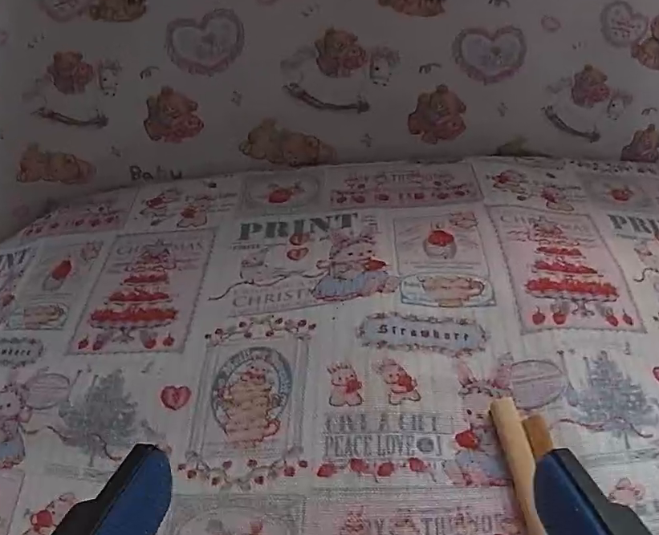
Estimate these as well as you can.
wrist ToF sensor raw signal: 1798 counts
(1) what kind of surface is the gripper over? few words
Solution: fabric with a festive print
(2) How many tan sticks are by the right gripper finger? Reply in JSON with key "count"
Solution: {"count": 2}
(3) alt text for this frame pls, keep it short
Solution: Gripper over cute patterned cloth
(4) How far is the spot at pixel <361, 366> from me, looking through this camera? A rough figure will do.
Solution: 157 mm.
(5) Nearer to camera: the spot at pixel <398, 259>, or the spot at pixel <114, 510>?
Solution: The spot at pixel <114, 510>.
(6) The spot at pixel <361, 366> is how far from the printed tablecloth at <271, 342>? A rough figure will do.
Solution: 34 mm.
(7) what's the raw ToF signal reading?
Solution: The wrist ToF sensor's raw signal reads 1798 counts.
